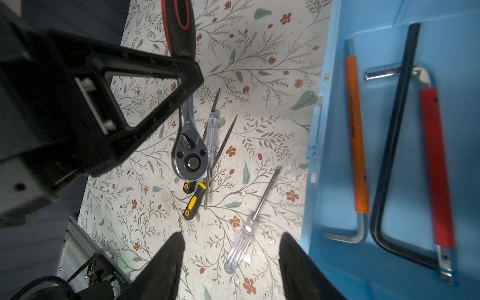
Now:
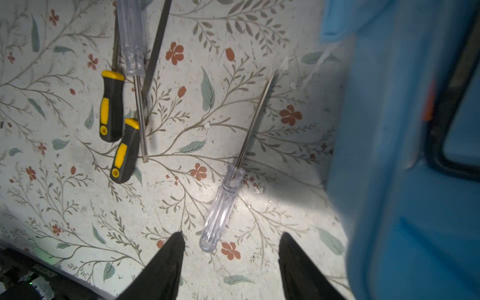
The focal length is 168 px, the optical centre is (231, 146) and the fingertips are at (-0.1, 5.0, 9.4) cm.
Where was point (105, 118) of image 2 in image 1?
[188, 180]
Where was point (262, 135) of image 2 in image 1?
[275, 205]
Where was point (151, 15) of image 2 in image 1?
[222, 131]
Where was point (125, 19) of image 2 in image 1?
[209, 132]
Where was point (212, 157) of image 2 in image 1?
[244, 213]
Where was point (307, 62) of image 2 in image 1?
[301, 167]
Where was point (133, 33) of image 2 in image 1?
[211, 139]
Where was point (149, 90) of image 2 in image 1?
[214, 167]
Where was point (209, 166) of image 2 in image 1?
[242, 219]
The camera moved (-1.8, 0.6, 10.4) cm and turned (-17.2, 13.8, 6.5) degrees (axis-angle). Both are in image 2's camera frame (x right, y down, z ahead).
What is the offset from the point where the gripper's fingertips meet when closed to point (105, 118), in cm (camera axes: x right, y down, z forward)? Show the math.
In image 1: (188, 180)
Lens distortion: small
Without the rotation = (188, 180) rotated by (17.2, -13.8, -6.5) degrees = (144, 137)
Disparity in x = 144 − 105 = 39 px
Pixels from centre = 144 − 231 = -87 px
Depth = (focal length × move right − pixels from centre × move ahead) / disparity = (168 × (-1.8) − (-87) × 10.4) / 39 = (-302.4 − (-904.8)) / 39 = 602.4 / 39 = 15.4 cm
Right of the camera ≈ -11.4 cm
Down from the camera ≈ -2.4 cm
Offset = (right, down, depth) − fingertips = (-11.4, -2.4, 15.4) − (-0.1, 5.0, 9.4) = (-11.3, -7.4, 6.0) cm
Is that point where the fingertips would close? no
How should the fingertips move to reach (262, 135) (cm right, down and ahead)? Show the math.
In image 1: (275, 205)
Lens distortion: small
Without the rotation = (275, 205) rotated by (17.2, -13.8, -6.5) degrees = (235, 149)
Disparity in x = 235 − 262 = -27 px
Pixels from centre = 235 − 231 = 4 px
Depth = (focal length × move right − pixels from centre × move ahead) / disparity = (168 × (-1.8) − 4 × 10.4) / (-27) = (-302.4 − 41.6) / (-27) = -344 / (-27) = 12.7 cm
Right of the camera = (x − centre x) × depth / focal length = (262 − 231) × 12.7 / 168 = 2.3 cm
Down from the camera = (y − centre y) × depth / focal length = (135 − 146) × 12.7 / 168 = -0.8 cm
Offset = (right, down, depth) − fingertips = (2.3, -0.8, 12.7) − (-0.1, 5.0, 9.4) = (2.4, -5.8, 3.3) cm
Is that point where the fingertips would close? no
